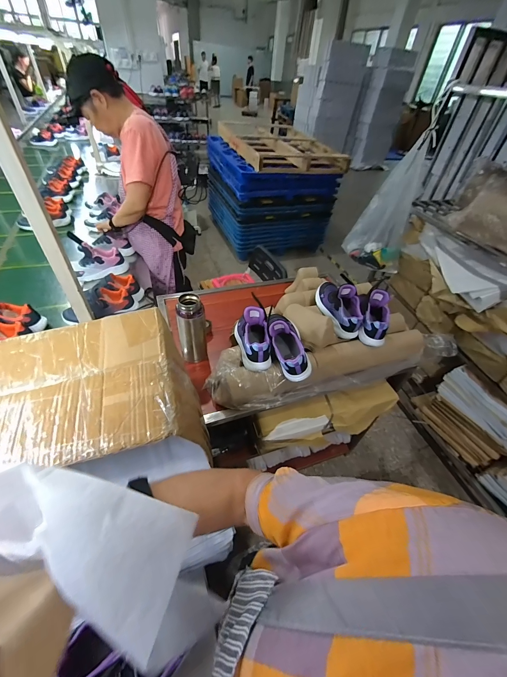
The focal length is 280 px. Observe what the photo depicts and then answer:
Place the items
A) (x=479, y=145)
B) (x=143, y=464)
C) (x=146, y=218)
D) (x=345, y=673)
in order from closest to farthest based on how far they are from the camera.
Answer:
(x=345, y=673) < (x=143, y=464) < (x=146, y=218) < (x=479, y=145)

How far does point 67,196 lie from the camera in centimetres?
181.2

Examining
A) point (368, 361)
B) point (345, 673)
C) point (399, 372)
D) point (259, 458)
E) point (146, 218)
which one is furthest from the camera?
point (259, 458)

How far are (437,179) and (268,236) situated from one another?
4.867 feet

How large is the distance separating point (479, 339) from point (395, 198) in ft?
2.590

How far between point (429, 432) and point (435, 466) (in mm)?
168

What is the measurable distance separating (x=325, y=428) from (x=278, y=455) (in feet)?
1.313

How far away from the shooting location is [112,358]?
0.510m

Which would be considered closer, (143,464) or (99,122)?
(143,464)

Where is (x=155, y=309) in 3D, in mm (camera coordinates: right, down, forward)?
(-208, -61, 585)

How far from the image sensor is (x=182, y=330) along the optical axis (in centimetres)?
79.8

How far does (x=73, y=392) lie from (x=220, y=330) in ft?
1.799

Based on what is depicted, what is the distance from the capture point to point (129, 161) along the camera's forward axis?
1.027 meters

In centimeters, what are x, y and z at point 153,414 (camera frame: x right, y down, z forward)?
(-16.0, 12.1, 43.8)

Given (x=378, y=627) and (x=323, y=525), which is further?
(x=323, y=525)

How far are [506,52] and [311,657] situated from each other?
188.1 centimetres

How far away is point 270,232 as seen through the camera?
265.5 cm

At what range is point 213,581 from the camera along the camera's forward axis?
53.3 cm

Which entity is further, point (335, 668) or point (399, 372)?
point (399, 372)

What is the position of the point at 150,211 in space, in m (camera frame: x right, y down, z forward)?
(-0.432, -0.531, 1.154)

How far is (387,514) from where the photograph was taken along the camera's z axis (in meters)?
0.201

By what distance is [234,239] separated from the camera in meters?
2.620

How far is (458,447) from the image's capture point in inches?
55.11
